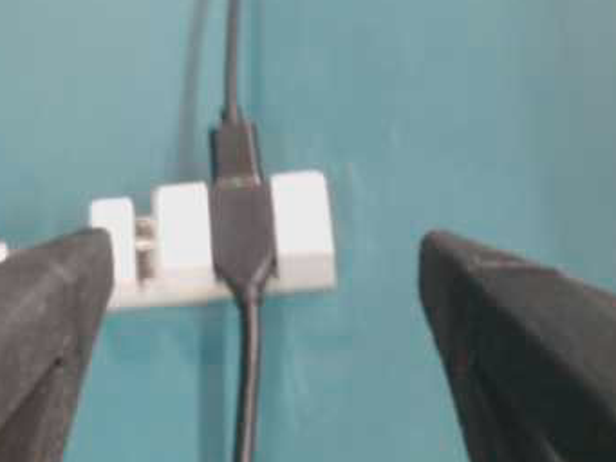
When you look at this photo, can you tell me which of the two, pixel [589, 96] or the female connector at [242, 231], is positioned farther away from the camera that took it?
pixel [589, 96]

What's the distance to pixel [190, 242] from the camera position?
11.7 inches

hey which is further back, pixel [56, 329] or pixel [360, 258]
pixel [360, 258]

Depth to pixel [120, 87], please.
13.9 inches

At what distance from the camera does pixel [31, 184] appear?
13.2 inches

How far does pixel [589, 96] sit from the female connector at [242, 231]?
4.7 inches

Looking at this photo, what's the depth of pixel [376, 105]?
13.6 inches

